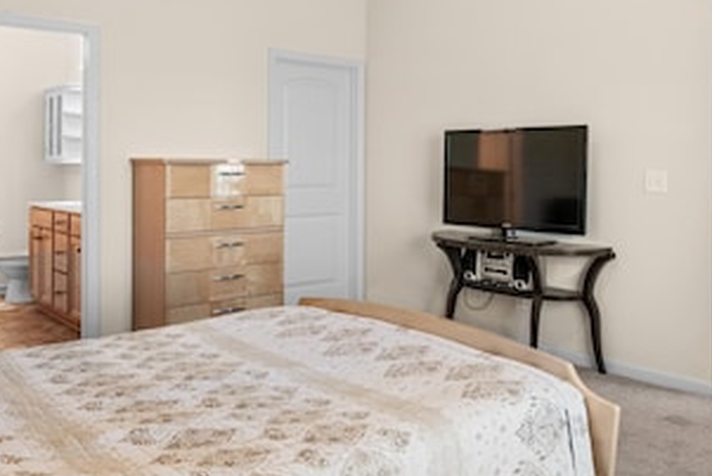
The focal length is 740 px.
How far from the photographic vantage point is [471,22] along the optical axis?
4920 millimetres

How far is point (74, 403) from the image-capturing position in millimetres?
1854

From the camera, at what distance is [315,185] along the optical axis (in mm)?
5662

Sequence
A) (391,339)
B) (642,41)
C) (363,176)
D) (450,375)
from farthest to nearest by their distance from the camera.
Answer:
(363,176), (642,41), (391,339), (450,375)

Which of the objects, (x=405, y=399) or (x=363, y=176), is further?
(x=363, y=176)

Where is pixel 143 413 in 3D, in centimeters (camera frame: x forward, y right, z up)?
(179, -49, -40)

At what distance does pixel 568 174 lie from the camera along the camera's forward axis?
13.9ft

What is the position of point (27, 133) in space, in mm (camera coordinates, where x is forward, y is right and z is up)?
(6960, -3067, 992)

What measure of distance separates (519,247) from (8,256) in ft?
14.9

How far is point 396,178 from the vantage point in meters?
5.57

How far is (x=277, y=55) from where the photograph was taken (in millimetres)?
5257

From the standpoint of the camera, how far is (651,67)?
398 cm

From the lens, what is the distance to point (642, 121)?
160 inches

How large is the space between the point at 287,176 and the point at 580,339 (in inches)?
93.7

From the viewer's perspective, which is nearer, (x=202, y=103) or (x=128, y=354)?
(x=128, y=354)

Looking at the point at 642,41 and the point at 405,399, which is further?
the point at 642,41

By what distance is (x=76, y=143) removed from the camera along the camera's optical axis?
690 centimetres

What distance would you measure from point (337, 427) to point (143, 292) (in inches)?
128

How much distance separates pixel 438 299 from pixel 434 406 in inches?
142

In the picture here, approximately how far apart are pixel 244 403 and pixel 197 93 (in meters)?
3.46

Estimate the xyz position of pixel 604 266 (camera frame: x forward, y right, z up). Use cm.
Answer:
(430, 146, -16)

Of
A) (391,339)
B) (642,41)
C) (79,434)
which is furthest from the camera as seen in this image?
(642,41)

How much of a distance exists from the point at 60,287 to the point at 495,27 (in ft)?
11.8
